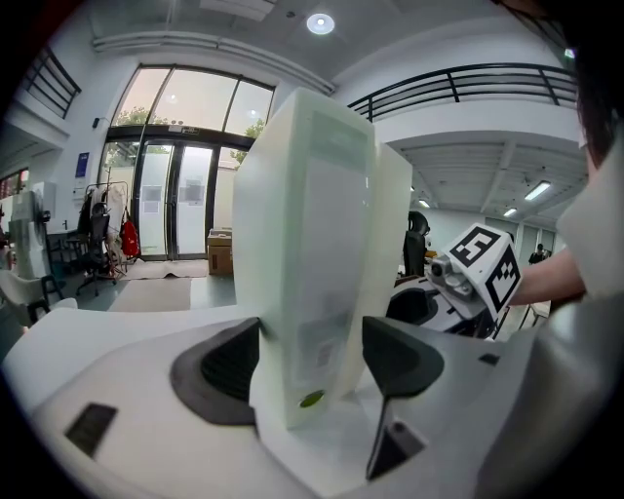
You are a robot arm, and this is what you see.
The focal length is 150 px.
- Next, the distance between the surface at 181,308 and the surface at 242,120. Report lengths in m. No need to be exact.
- ~3.7 meters.
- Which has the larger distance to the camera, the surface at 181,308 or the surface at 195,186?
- The surface at 195,186.
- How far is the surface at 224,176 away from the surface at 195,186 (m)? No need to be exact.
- ~0.6 meters.
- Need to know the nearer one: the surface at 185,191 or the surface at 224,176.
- The surface at 185,191.
